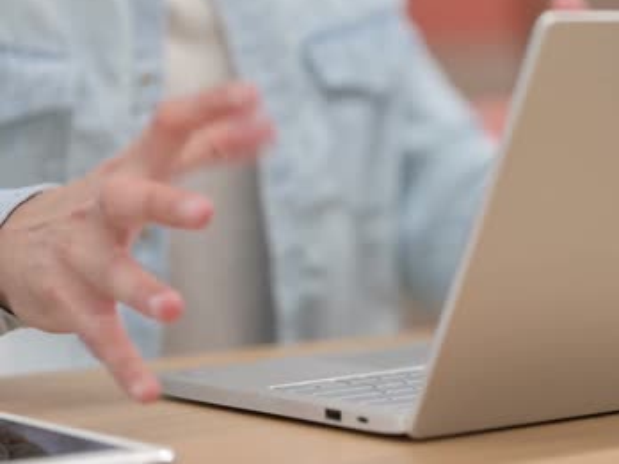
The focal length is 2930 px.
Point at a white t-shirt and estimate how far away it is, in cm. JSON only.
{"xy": [235, 194], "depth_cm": 214.0}
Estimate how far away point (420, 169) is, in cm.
224.8
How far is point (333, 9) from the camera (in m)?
2.204
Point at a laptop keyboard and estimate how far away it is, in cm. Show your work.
Pixel: (363, 388)
Endpoints: (273, 390), (422, 386)
Apparent size = sqrt((422 - 273)^2 + (390 - 386)^2) = 149 px
Physical size ≈ 8.1 cm
Depth = focal length * physical size / apparent size = 2930 * 8.1 / 149 = 159.3 cm
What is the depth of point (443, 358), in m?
1.470
